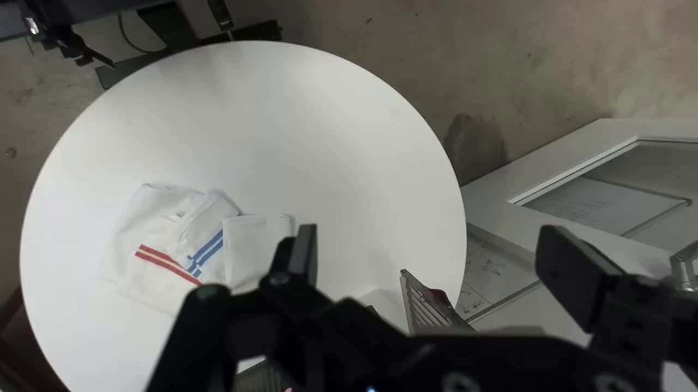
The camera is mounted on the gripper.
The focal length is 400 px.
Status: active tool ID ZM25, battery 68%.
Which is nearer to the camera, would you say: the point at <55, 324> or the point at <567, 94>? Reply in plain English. The point at <55, 324> is nearer.
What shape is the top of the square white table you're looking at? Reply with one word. Round
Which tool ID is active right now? Tool ID ZM25.
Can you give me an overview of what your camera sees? I'm looking down at a round white table with some white cloths on it, which have red and blue stripes. Dark gripper parts fill the bottom of the view, with a slotted grey piece between them. Around the table there's a bare, stained floor, and a white panelled structure with glass-like panes stands on the right.
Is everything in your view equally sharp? No, the dark gripper parts close to the camera look blurry compared with the tabletop.
